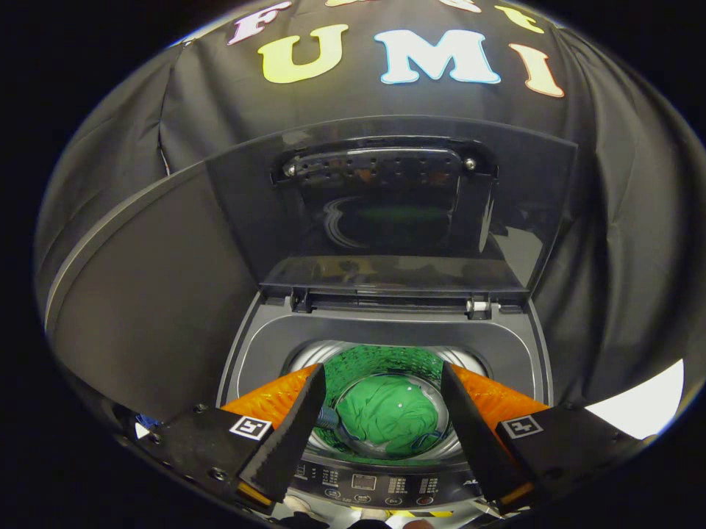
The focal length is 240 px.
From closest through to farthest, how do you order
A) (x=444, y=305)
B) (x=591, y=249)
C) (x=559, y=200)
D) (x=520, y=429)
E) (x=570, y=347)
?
1. (x=520, y=429)
2. (x=559, y=200)
3. (x=444, y=305)
4. (x=591, y=249)
5. (x=570, y=347)

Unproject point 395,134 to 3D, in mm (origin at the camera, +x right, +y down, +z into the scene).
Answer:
(28, -116, 158)

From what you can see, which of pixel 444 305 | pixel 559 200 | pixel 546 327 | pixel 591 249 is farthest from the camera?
pixel 546 327

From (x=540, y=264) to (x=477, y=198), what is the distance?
0.393ft

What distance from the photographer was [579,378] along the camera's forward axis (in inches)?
18.08

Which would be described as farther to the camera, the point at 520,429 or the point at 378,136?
the point at 378,136

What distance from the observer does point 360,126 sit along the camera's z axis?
0.158m

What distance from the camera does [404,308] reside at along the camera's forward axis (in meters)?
0.274

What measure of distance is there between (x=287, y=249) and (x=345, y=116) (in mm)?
608

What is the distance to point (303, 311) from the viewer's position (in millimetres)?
299

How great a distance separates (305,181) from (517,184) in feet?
0.602

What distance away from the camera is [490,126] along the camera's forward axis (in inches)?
5.11

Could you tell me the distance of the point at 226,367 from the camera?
0.235 m

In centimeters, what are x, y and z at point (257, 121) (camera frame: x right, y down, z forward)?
(-35.4, -56.6, 64.6)

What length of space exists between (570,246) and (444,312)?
34.60 inches

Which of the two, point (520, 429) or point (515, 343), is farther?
point (515, 343)

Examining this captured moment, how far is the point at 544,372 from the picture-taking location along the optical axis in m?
0.162

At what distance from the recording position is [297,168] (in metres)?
0.195

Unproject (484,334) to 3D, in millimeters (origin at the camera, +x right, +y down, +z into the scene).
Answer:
(149, 93, 236)

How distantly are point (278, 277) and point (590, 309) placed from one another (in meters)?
0.980

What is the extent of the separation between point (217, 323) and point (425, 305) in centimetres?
27.0

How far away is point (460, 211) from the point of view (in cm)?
19.1

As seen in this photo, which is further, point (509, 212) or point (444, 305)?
point (444, 305)
